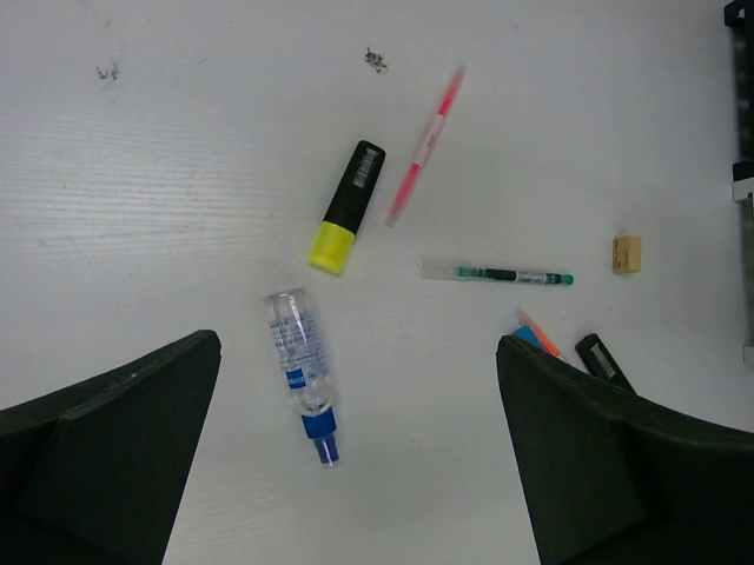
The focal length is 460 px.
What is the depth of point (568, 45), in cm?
42.4
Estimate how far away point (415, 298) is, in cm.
37.1
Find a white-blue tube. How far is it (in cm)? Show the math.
Position in the image: (302, 363)
Endpoints: (284, 290), (330, 465)
Size in pixels = sqrt((330 - 284)**2 + (465 - 290)**2) = 181 px
Physical size ~ 12.9 cm
Distance from the camera = focal length * physical size / size in pixels = 460 * 12.9 / 181 = 32.8 cm
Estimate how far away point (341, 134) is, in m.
0.362
